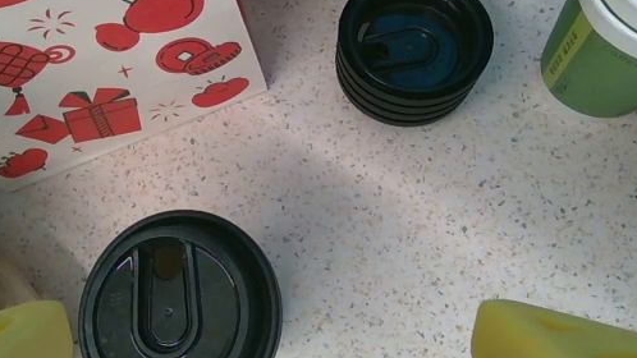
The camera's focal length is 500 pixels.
**Asked to hand over the left-hand one of the two as seen in the picture, which would you give, the mint cup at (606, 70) or the black lid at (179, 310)?**
the black lid

**From the camera's view, if the gripper moved a little rightward, would the space between it and the mint cup get larger or smaller?**
smaller

**After exchanging the two side halves of this picture, would the left half contain the black lid?**
no

